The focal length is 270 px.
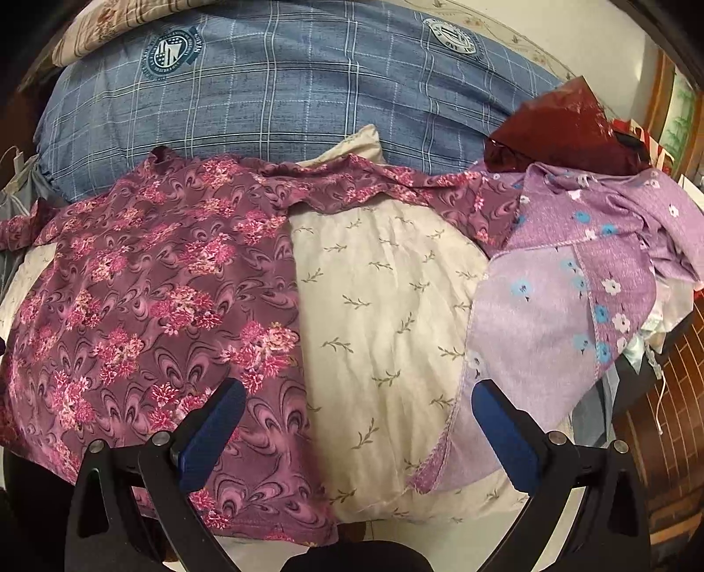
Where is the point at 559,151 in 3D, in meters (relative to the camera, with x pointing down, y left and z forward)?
(-0.245, -0.336, 0.305)

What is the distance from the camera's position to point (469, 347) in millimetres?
224

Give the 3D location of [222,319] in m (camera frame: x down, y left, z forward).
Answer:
(0.016, 0.110, 0.205)

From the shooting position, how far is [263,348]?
0.19 meters

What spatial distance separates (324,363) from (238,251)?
0.14m

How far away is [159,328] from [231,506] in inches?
6.01

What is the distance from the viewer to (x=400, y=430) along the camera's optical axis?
7.30 inches

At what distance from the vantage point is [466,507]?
0.15m

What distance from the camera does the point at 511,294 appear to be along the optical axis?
23.4cm

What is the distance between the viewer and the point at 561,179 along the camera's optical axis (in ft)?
0.95

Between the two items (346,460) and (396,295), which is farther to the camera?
(396,295)

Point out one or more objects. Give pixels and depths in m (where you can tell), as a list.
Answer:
- brick-pattern wall (660, 440)
- purple floral garment (568, 299): 0.194 m
- dark red bag (568, 132)
- cream cushion (387, 317): 0.234 m

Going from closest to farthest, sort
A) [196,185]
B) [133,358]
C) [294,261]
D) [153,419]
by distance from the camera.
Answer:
[153,419], [133,358], [294,261], [196,185]

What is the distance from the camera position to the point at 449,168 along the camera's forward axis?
0.47 meters

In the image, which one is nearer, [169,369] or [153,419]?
[153,419]

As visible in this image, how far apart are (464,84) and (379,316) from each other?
20.06 inches

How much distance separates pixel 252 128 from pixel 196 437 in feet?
1.66

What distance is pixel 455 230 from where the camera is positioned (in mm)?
321
